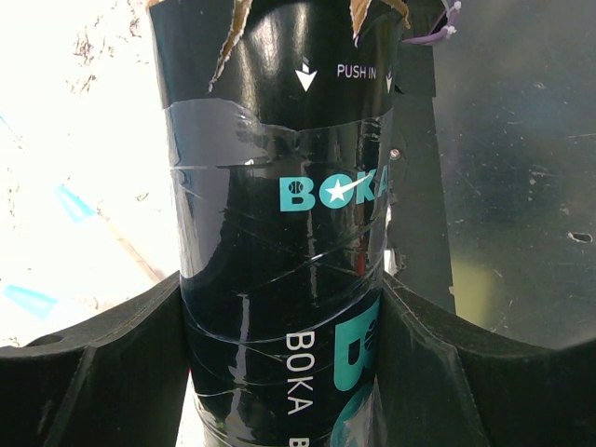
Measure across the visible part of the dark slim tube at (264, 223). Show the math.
Actual span ≈ 5.4 cm
Edge pixels: (179, 223), (384, 223)
Apparent span = 384 − 179 = 205 px
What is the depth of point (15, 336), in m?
0.288
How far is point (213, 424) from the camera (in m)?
0.109
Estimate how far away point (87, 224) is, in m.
0.317
